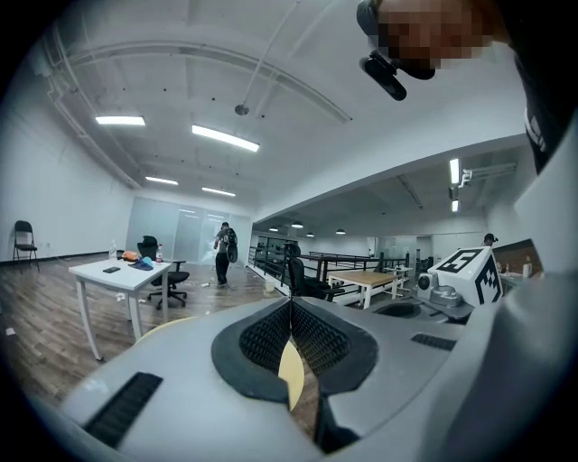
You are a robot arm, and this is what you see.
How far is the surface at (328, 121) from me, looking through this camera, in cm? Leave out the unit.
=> 228.1
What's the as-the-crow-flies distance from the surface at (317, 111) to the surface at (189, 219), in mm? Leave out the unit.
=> 5833
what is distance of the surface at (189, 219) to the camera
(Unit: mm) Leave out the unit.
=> 4974
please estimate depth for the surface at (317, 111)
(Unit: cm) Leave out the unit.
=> 209.4
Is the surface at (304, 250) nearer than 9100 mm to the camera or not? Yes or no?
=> yes
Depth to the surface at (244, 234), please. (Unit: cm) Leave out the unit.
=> 610.2
